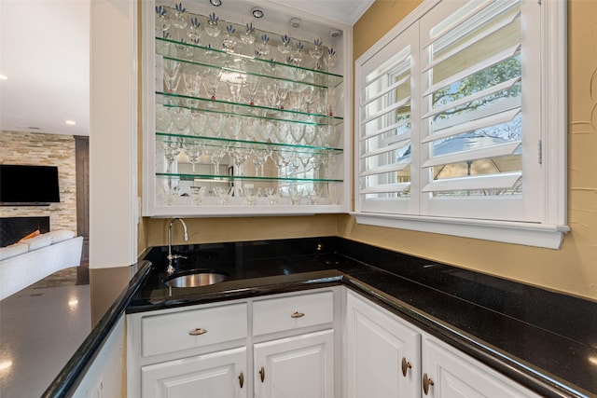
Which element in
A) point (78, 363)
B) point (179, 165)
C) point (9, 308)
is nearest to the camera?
point (78, 363)

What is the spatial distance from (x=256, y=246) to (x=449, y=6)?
1.67 meters

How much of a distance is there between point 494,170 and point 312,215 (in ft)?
4.14

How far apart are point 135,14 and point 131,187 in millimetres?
810

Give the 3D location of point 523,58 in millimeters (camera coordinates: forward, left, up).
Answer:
(974, -766, 479)

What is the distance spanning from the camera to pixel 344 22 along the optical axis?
1970mm

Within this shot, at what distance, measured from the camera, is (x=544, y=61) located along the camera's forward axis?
0.92 meters

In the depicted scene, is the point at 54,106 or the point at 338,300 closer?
the point at 338,300

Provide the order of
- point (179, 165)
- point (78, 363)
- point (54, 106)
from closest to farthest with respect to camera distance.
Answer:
point (78, 363), point (179, 165), point (54, 106)

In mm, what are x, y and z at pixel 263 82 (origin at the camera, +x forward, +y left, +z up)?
(1906, 233, 776)

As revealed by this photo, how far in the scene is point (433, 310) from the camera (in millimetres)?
1065

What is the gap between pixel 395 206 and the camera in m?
1.59

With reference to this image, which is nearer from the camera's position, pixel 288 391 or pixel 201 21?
pixel 288 391

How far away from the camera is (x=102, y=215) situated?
1245mm

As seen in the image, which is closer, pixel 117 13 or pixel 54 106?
pixel 117 13

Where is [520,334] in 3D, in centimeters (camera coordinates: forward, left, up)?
(90, -69, -42)

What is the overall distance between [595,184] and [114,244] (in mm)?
1745

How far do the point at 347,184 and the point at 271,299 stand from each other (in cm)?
97

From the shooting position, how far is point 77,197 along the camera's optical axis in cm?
623

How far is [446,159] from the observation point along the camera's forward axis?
4.00 feet

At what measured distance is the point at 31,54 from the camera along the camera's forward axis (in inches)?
108

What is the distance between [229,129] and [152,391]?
4.59 feet

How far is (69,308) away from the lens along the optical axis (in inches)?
31.5
